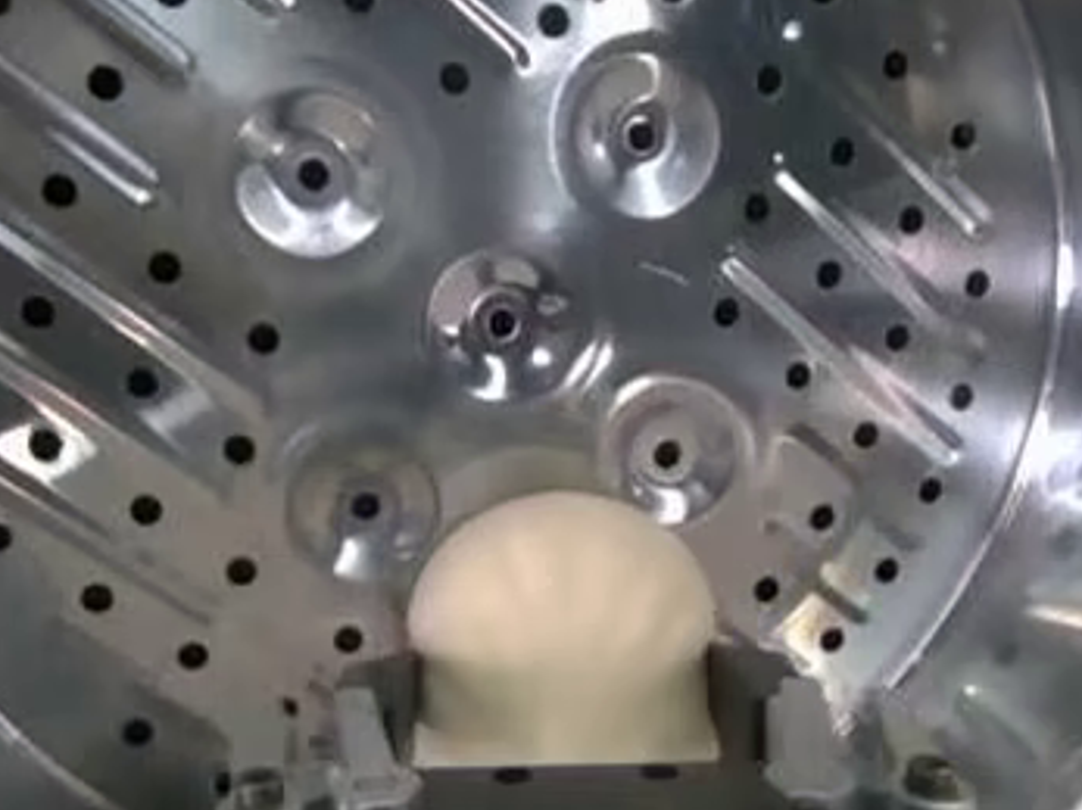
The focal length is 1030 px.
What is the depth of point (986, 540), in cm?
26.1
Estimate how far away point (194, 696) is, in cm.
24.1
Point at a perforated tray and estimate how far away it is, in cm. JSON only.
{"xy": [160, 331], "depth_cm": 21.5}
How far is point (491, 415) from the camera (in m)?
0.234
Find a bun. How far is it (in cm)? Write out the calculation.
Location: (550, 596)
Edges: (409, 632), (715, 625)
Apparent size = sqrt((715 - 409)**2 + (632 - 625)**2) = 306 px
Physical size ~ 6.9 cm
Depth = focal length * physical size / apparent size = 1030 * 6.9 / 306 = 23.2 cm
